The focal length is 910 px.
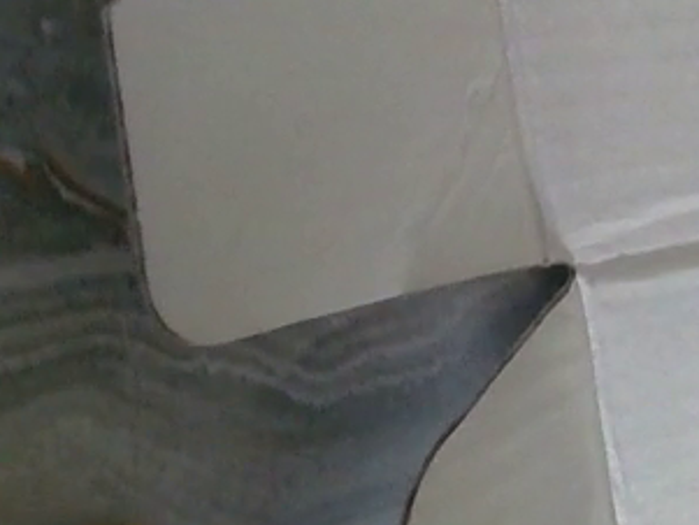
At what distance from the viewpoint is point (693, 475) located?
118 mm

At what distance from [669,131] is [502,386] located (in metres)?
0.040

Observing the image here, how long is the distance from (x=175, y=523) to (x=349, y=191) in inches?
1.57

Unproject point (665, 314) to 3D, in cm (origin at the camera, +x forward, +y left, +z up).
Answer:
(11.5, -4.1, -0.7)

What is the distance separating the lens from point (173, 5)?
95mm

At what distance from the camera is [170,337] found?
99mm

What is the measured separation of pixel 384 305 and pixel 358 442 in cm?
1.6

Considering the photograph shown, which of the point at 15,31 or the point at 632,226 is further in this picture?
the point at 632,226

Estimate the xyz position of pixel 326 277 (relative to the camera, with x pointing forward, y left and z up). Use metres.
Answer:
(0.102, 0.002, -0.002)

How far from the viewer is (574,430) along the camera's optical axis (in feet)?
0.368

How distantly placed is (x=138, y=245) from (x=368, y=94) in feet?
0.096

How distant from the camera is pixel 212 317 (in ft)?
0.326

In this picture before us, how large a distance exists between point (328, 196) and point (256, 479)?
1.26 inches

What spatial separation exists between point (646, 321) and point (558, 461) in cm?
2.1

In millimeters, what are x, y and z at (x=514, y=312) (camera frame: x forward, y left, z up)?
(109, -20, -6)

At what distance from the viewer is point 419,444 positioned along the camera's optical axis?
10.8cm

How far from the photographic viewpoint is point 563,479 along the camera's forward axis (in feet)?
0.368

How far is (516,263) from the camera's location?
10.9cm

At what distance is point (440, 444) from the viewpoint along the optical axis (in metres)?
0.108
